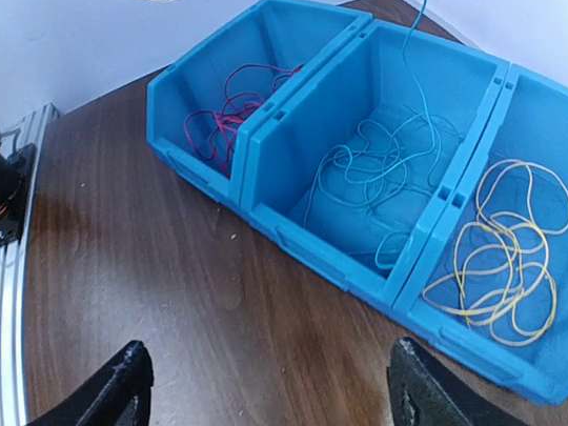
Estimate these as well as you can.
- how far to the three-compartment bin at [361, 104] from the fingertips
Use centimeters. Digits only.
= 33
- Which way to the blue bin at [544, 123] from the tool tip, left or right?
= right
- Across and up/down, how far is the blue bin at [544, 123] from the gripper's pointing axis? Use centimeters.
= right: 26 / up: 2
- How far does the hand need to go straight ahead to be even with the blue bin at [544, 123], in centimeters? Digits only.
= 20
